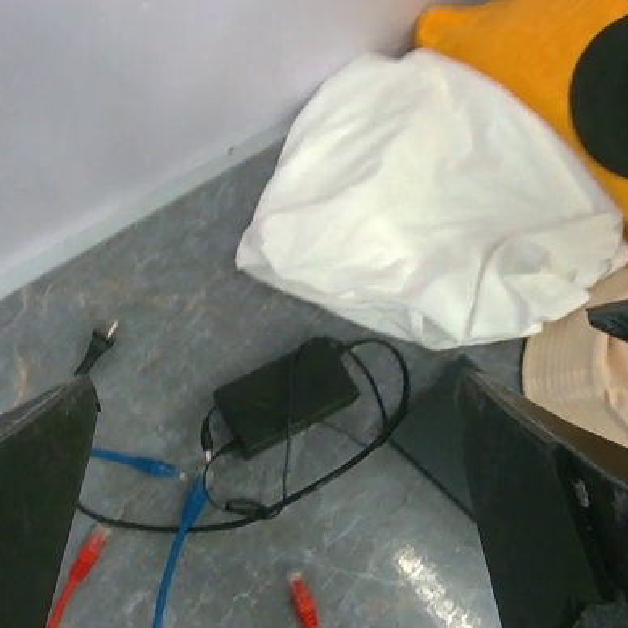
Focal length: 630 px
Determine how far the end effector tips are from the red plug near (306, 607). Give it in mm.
382 mm.
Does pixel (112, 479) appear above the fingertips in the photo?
No.
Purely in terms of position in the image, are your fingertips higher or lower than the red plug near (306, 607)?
Higher.
